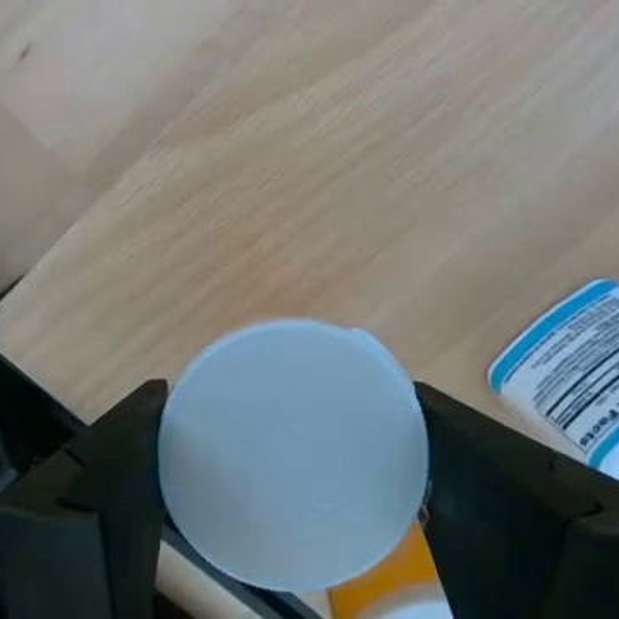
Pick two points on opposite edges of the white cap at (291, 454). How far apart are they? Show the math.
Physical size ≈ 4.3 cm
Edge pixels: (160, 454), (427, 454)
Size in the image = 427 − 160 = 267 px
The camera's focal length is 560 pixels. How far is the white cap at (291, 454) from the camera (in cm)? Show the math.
Distance = focal length × physical size ÷ size in the image = 560 × 4.3 ÷ 267 = 9.0 cm
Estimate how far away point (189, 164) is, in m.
0.157
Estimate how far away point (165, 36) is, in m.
0.186
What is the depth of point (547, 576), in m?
0.062
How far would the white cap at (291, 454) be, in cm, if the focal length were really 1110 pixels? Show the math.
Distance = focal length × physical size ÷ size in the image = 1110 × 4.3 ÷ 267 = 17.9 cm
